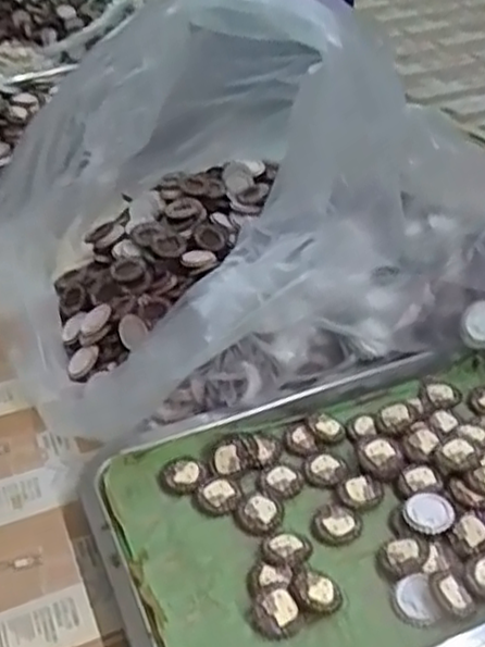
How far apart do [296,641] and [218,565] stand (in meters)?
0.061

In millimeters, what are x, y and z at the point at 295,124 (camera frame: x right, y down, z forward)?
(33, -125, 487)

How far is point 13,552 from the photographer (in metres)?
0.450

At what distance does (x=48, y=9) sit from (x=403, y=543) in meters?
1.194

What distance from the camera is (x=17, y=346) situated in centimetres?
59.2

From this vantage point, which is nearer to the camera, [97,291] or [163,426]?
[163,426]

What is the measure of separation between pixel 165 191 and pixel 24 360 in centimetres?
19.8

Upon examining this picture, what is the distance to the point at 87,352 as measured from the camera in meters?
0.572

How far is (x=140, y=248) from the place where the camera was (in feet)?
2.035

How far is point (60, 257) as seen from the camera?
0.644 m

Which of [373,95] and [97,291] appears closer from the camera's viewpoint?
[373,95]

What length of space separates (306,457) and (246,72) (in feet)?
0.944

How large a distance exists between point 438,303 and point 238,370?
0.153 meters

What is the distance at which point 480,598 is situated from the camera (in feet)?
1.328

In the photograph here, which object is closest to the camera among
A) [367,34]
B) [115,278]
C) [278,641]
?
[278,641]

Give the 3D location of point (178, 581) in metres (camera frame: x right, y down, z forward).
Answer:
(-0.034, 0.140, 0.422)

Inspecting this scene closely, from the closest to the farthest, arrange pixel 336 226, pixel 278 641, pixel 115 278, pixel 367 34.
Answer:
1. pixel 278 641
2. pixel 367 34
3. pixel 336 226
4. pixel 115 278

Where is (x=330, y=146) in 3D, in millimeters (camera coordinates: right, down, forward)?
(55, -112, 487)

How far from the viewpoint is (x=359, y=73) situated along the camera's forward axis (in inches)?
17.76

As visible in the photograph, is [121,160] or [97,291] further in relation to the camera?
[97,291]

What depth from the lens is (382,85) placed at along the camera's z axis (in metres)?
0.463

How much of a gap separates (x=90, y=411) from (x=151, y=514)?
81 mm

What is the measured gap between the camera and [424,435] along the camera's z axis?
0.489m
